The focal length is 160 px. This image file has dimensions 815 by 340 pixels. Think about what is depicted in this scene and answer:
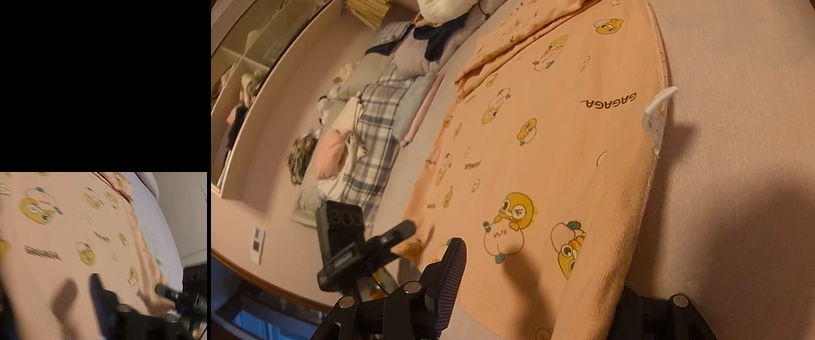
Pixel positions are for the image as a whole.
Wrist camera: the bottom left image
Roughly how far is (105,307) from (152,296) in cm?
19.5

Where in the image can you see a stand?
(199, 293)

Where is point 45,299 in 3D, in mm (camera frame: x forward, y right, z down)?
(104, -38, 31)

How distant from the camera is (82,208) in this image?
7.45 inches

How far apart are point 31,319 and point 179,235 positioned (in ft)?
4.300

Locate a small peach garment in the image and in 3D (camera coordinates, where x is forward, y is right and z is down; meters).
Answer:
(63, 222), at (0.149, -0.038, -0.032)

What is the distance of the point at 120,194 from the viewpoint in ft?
1.151

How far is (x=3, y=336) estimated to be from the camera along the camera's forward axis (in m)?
0.059

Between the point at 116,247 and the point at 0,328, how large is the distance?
0.181 meters

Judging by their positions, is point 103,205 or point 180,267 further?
point 180,267

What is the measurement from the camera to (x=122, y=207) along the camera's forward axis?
0.324 meters

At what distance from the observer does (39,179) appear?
0.472ft

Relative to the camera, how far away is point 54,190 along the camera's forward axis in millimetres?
157

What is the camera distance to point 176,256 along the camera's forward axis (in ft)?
2.460

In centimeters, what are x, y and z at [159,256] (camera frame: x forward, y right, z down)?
(43.1, 15.5, 0.5)

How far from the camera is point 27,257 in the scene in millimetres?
104

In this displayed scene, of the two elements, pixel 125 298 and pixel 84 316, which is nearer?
pixel 84 316

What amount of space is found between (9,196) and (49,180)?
0.219 ft

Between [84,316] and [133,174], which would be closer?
[84,316]
